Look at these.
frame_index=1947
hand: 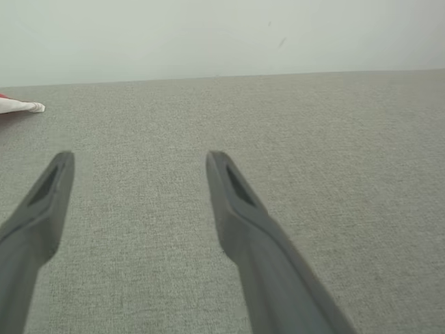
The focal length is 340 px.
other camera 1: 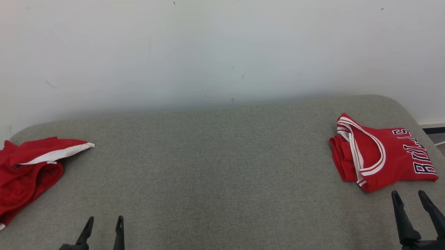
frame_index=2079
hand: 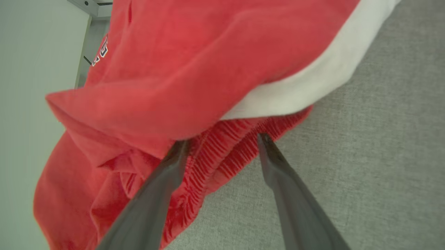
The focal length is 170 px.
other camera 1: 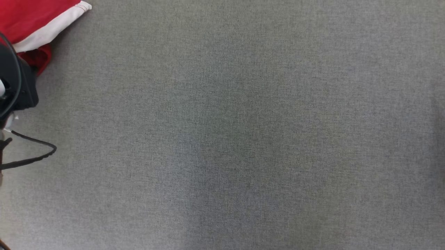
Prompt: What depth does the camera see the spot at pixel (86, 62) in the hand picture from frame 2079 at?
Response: 535 mm.

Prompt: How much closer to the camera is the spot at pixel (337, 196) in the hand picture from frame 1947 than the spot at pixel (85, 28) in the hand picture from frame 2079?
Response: 205 mm.

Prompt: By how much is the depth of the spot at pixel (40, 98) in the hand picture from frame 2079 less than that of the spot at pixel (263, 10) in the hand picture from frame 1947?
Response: 164 mm.

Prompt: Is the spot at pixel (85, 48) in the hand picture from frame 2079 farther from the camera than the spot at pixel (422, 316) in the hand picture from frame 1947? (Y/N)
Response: Y.

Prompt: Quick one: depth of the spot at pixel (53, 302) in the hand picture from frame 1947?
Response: 199 mm.

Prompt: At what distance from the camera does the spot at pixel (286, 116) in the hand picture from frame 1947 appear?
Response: 390 mm.

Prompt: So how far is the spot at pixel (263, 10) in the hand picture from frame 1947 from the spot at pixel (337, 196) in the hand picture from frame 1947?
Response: 422 mm.

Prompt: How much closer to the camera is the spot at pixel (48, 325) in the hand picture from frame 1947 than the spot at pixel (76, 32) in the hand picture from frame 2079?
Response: 297 mm.

